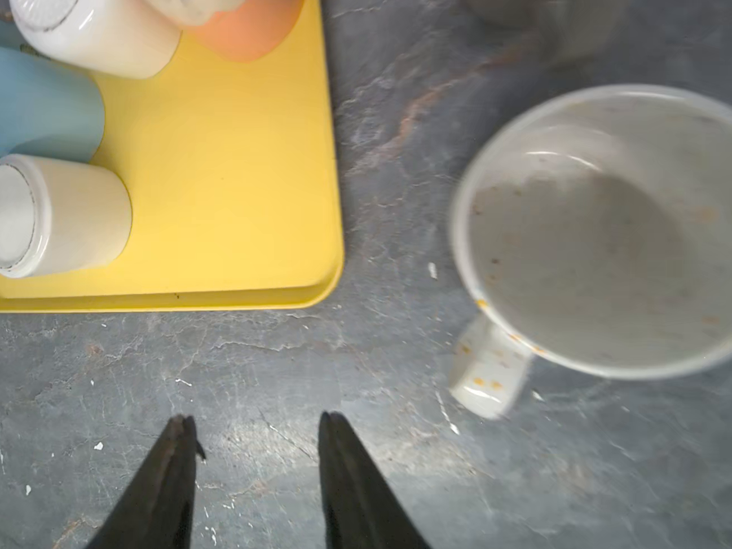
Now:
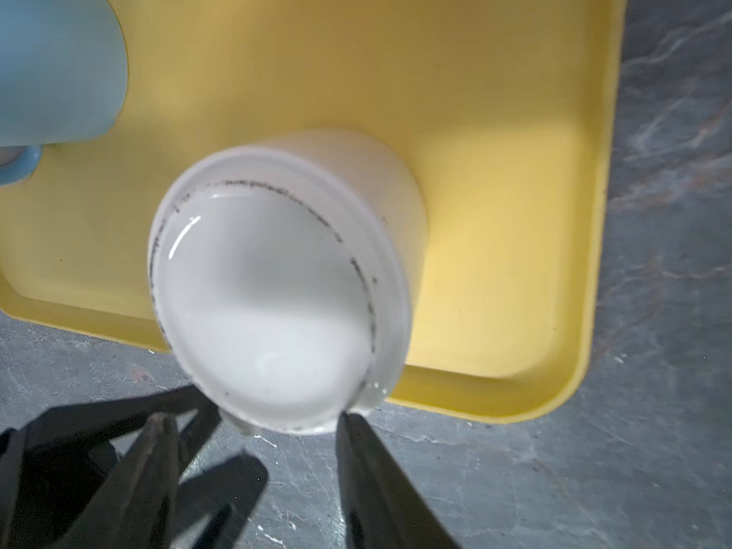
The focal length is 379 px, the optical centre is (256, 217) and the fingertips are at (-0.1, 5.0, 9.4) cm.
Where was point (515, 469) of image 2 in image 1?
[335, 354]
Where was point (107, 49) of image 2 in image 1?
[93, 106]
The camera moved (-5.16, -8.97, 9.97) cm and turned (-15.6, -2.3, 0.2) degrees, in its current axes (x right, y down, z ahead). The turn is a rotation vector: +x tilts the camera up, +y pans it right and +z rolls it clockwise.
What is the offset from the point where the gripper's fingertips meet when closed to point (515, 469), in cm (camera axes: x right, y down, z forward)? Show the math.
Match in image 1: (335, 354)
Lens distortion: small
Without the rotation = (335, 354) rotated by (15.6, 2.3, -0.2) degrees = (346, 246)
Parallax in y = 246 - 469 = -223 px
Pixels from centre = 246 - 217 = 29 px
Depth = (focal length · move down - pixels from centre · move ahead) / parallax = (379 · (-8.97) - 29 · 9.97) / (-223) = (-3399.63 - 289.13) / (-223) = -3688.76 / (-223) = 16.5 cm
Right of the camera ≈ 11.3 cm
Down from the camera ≈ 10.3 cm
Offset = (right, down, depth) - fingertips = (11.3, 10.3, 16.5) - (-0.1, 5.0, 9.4) = (11.4, 5.3, 7.1) cm
Between the fingers? no
